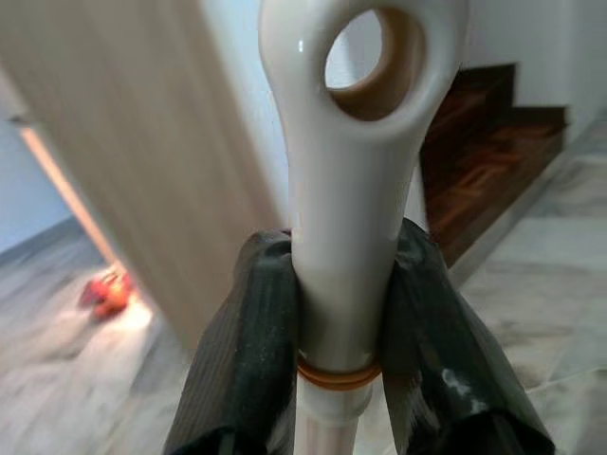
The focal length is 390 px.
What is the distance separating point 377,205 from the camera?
0.213ft

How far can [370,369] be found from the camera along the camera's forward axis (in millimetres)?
89

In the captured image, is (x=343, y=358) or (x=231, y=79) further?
(x=231, y=79)

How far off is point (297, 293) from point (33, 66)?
0.980 m

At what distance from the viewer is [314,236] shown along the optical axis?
6.9 cm

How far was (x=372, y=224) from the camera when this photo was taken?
0.066 meters

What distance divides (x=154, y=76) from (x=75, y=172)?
28.0cm

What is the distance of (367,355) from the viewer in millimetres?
86

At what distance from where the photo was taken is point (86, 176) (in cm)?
86.6

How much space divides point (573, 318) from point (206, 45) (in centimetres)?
110.8

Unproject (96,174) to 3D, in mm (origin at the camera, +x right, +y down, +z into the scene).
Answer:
(-469, -116, 875)

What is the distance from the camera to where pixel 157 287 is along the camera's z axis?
40.57 inches

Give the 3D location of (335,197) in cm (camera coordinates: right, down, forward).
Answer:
(0.5, -0.5, 6.4)

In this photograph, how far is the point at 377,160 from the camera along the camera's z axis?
0.061 metres

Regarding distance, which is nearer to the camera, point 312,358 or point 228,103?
point 312,358

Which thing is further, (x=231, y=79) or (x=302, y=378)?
(x=231, y=79)

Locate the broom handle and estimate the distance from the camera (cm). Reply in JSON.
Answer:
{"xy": [345, 190], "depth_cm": 6.3}
